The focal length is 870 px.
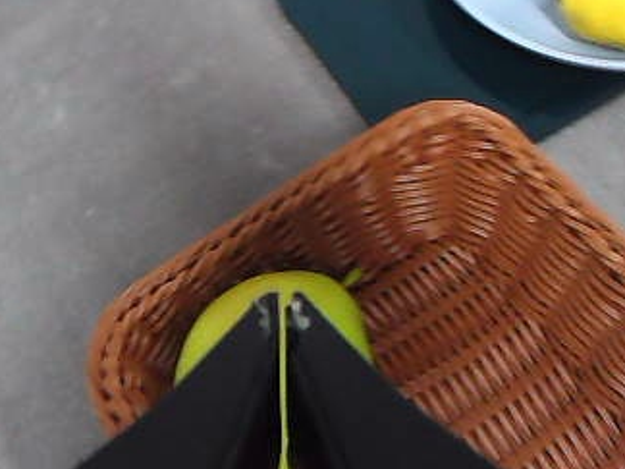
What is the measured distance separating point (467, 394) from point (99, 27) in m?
0.289

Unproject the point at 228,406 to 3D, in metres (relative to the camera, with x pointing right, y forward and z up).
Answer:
(-0.009, 0.097, -0.018)

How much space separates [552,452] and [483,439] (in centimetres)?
2.6

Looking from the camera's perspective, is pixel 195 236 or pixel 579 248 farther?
pixel 195 236

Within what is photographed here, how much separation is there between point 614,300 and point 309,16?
8.84 inches

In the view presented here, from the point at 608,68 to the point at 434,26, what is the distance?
9.7 centimetres

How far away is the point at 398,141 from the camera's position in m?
0.362

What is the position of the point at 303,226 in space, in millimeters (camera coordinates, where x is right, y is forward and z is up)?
(-4, 367, 3)

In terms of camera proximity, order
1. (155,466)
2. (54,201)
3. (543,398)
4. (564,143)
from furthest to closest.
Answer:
1. (54,201)
2. (564,143)
3. (543,398)
4. (155,466)

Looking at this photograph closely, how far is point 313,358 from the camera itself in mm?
109

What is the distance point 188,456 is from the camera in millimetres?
86

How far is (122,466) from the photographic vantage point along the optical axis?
0.278ft

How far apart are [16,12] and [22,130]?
85 mm

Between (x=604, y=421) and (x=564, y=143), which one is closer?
(x=604, y=421)

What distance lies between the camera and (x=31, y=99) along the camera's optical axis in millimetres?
480

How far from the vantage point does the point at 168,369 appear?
14.28 inches

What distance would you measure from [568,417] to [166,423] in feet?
0.968

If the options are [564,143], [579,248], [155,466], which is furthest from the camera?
[564,143]

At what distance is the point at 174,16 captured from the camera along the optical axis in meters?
0.487

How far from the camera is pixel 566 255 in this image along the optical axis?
0.347 m

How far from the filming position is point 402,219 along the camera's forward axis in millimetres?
389

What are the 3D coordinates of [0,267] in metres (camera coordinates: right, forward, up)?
(-0.157, 0.441, -0.016)
